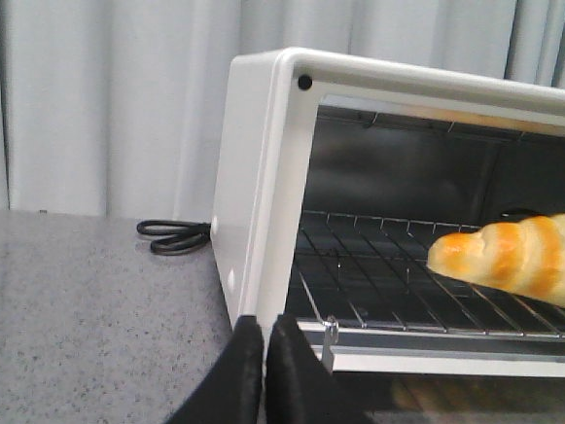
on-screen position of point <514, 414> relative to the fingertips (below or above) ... below
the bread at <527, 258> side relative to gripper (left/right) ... right
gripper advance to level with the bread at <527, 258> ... 162 millimetres
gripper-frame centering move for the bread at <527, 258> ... 158 millimetres right, then 54 millimetres down
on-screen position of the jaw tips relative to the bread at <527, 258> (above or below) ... below
